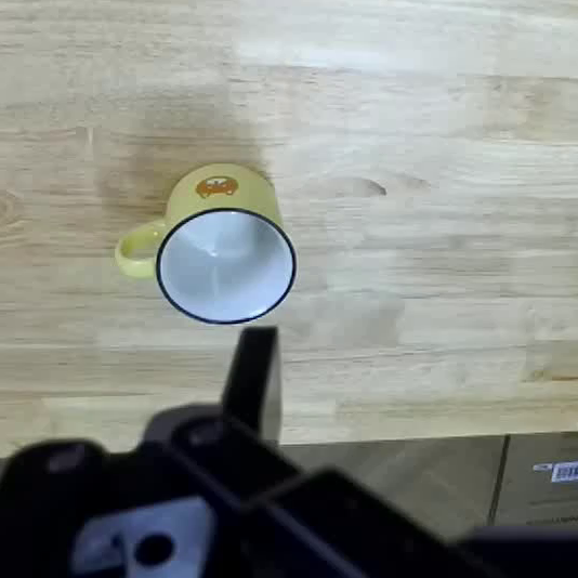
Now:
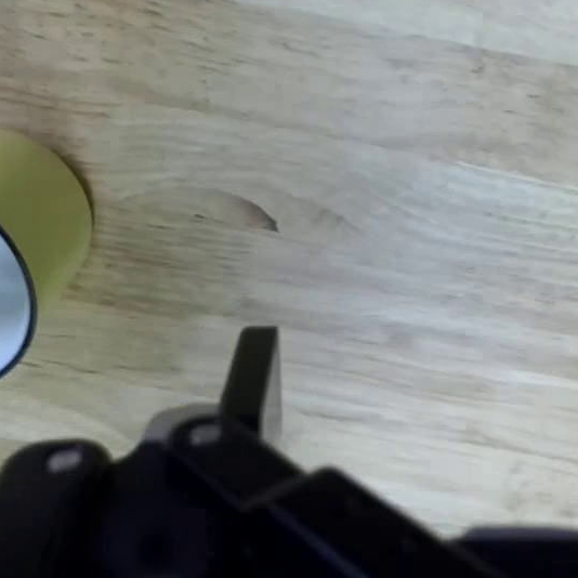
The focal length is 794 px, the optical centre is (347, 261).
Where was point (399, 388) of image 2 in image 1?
[459, 272]
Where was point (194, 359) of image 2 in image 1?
[337, 278]
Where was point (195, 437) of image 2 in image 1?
on the gripper
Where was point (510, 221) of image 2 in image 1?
[518, 166]
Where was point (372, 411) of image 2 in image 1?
[444, 289]
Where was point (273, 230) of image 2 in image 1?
[383, 194]
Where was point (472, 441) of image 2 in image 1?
[503, 295]
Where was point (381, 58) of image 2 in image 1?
[442, 89]
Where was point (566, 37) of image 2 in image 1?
[544, 63]
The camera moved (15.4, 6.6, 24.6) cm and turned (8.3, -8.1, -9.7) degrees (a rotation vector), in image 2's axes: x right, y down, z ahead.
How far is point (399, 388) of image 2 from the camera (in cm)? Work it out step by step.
Same point in image 1: (459, 272)
Lens distortion: small
With the camera's turn undone = (459, 272) rotated by (-8.3, 8.1, 9.7) degrees = (565, 419)
Parallax in x = 565 - 399 = 166 px
Pixels from centre = 565 - 347 = 218 px
Depth = (focal length * move right - pixels from centre * move ahead) / parallax = (794 * 15.4 - 218 * 24.6) / 166 = (12227.6 - 5362.8) / 166 = 6864.8 / 166 = 41.4 cm
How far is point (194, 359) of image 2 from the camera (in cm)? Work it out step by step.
Same point in image 1: (337, 278)
Lens distortion: small
With the camera's turn undone = (337, 278) rotated by (-8.3, 8.1, 9.7) degrees = (437, 402)
Parallax in x = 437 - 194 = 243 px
Pixels from centre = 437 - 347 = 90 px
Depth = (focal length * move right - pixels from centre * move ahead) / parallax = (794 * 15.4 - 90 * 24.6) / 243 = (12227.6 - 2214) / 243 = 10013.6 / 243 = 41.2 cm
